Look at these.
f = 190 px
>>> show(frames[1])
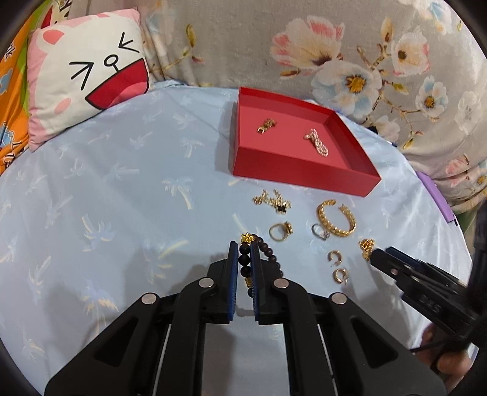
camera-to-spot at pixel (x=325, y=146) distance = 36 cm
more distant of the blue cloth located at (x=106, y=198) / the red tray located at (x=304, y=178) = the red tray
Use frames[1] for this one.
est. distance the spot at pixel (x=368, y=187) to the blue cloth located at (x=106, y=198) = 38 cm
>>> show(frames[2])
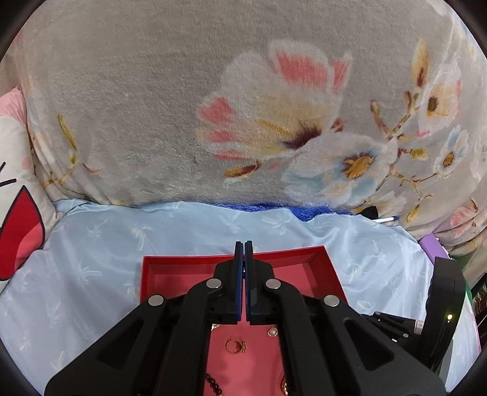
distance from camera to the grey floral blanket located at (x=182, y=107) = 19 cm
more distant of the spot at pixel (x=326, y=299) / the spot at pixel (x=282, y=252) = the spot at pixel (x=282, y=252)
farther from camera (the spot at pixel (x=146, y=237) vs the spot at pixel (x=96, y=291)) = the spot at pixel (x=146, y=237)
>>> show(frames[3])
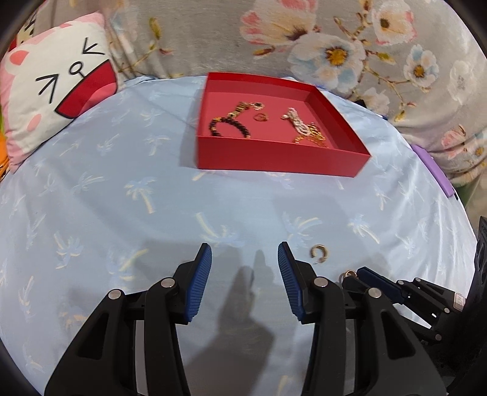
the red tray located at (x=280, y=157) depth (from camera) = 21 cm
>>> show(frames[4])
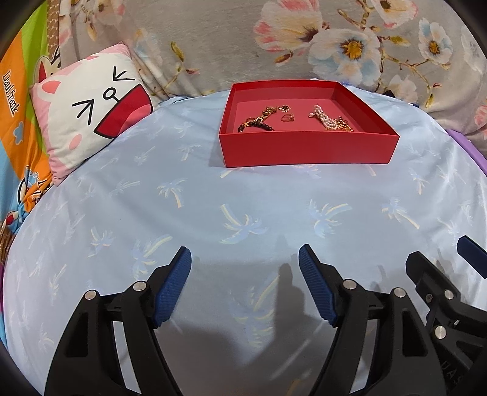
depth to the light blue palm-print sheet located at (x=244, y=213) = 18 cm
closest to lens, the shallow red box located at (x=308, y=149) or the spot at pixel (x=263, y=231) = the spot at pixel (x=263, y=231)
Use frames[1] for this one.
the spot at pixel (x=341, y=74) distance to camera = 39 cm
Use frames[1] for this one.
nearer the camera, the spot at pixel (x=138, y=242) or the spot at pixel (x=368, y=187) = the spot at pixel (x=138, y=242)
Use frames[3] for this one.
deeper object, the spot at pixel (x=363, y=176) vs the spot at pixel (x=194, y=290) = the spot at pixel (x=363, y=176)
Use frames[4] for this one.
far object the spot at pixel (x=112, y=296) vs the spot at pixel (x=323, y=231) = the spot at pixel (x=323, y=231)
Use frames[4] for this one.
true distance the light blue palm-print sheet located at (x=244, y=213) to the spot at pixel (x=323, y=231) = 8 cm
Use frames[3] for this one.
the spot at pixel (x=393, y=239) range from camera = 19 cm
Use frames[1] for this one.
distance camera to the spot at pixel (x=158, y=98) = 35 cm
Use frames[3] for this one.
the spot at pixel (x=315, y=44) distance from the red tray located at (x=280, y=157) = 39 cm
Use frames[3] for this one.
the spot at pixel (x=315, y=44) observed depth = 33 cm
